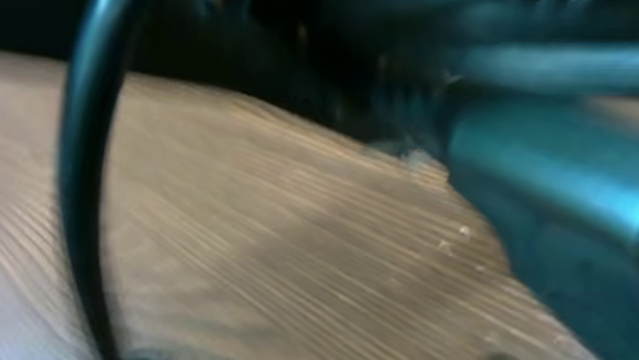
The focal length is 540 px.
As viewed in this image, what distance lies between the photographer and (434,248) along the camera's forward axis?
0.24m

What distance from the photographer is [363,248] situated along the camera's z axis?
0.846 ft

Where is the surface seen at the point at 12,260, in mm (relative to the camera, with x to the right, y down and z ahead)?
(-240, 63, 430)

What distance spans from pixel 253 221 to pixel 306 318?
74 millimetres

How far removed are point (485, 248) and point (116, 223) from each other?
26.0 centimetres

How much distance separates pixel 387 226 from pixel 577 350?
99mm

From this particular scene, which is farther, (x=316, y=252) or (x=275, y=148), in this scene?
(x=275, y=148)

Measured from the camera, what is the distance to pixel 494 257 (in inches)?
8.72

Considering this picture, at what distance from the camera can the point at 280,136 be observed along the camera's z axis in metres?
0.34

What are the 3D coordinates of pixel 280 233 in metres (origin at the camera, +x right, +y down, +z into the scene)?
(-0.021, 0.029, 0.292)

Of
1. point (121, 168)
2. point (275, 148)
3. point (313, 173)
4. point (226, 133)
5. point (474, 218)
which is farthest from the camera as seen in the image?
point (121, 168)

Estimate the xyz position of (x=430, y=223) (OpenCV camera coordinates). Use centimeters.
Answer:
(5.1, 2.0, 24.5)

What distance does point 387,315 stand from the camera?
233 mm

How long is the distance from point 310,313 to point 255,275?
4.4cm

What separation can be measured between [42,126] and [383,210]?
41.6cm

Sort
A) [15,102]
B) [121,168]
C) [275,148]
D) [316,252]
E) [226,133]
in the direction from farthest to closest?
1. [15,102]
2. [121,168]
3. [226,133]
4. [275,148]
5. [316,252]

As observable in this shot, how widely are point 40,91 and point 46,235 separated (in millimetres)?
236

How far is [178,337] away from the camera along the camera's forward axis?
0.29 metres

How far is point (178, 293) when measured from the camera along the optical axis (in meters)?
0.31

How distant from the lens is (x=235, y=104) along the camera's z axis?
0.38 meters

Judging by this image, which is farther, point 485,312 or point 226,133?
point 226,133

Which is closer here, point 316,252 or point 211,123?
point 316,252

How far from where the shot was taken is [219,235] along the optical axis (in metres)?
0.32
